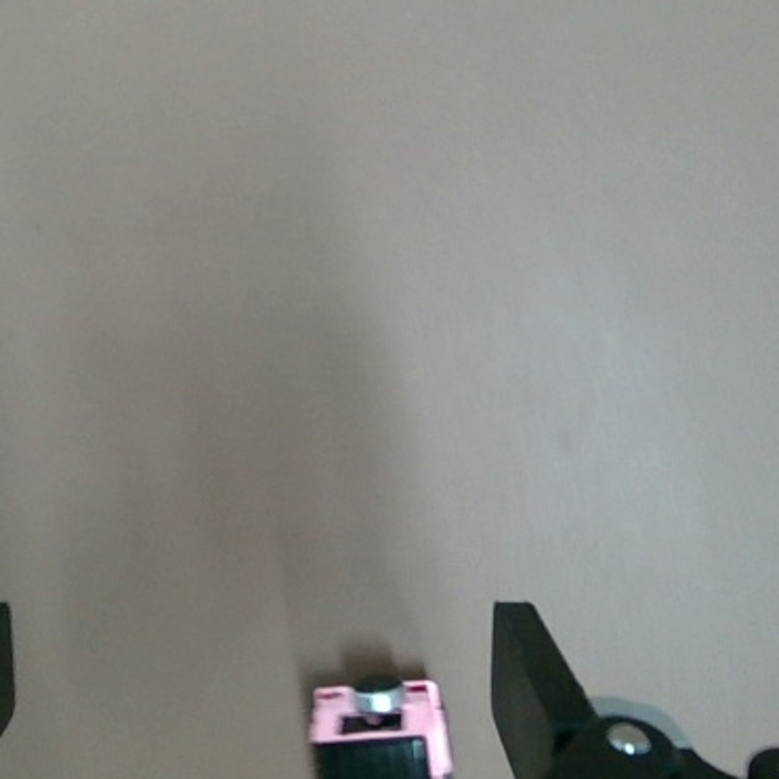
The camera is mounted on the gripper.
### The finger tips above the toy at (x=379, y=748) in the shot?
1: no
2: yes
2

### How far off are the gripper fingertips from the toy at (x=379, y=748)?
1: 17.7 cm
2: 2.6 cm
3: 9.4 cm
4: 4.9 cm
1

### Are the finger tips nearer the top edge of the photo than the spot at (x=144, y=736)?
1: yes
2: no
1

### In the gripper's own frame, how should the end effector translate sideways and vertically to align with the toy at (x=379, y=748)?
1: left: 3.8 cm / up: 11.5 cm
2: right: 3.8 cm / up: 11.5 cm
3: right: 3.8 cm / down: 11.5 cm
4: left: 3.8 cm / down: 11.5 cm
3

